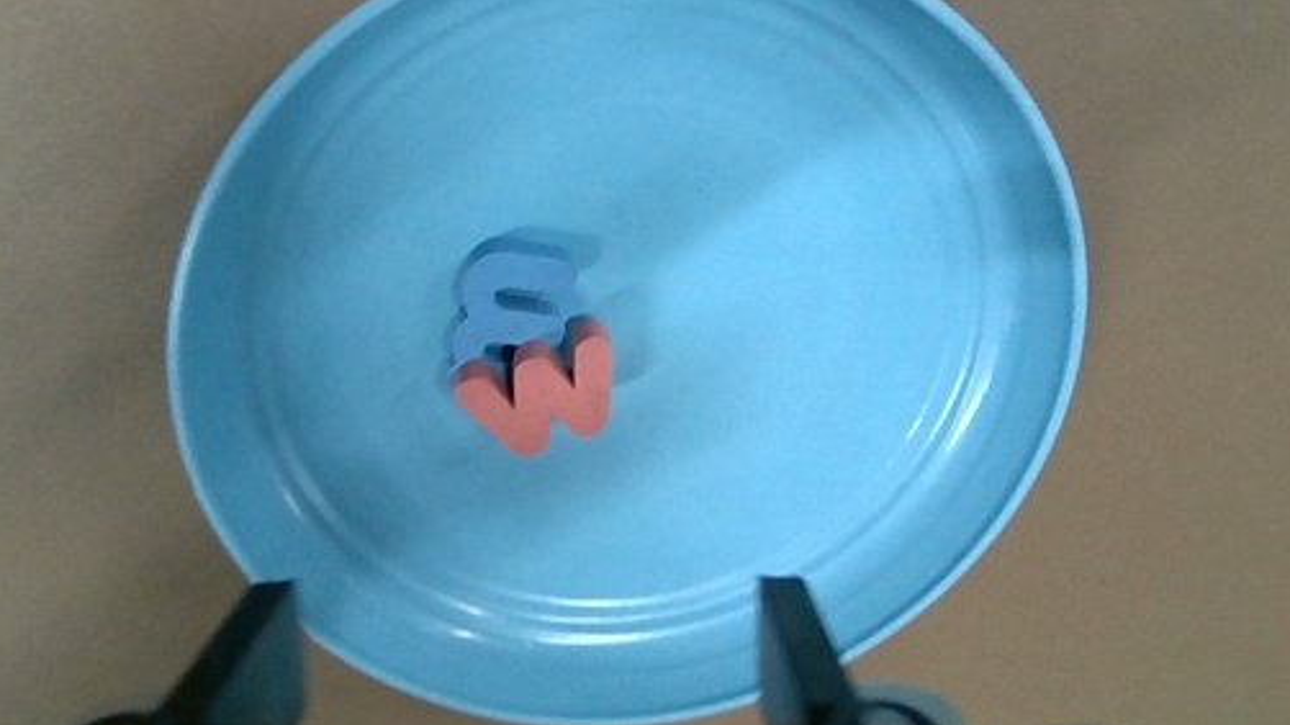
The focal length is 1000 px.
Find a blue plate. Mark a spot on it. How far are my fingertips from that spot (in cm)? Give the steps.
Where the fingertips would meet: at (531, 610), depth ≈ 16.4 cm
Blue plate: at (805, 194), depth ≈ 22.3 cm
Forward = object depth − fingertip depth = 22.3 − 16.4 = 5.9 cm
Right of the fingertips ≈ 5.8 cm
Down from the fingertips ≈ -7.2 cm
Distance = √(forward² + right² + down²) = √(5.9² + 5.8² + (-7.2)²) = 11.0 cm
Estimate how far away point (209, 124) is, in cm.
20.8
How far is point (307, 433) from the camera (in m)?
0.23
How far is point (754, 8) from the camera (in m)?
0.20
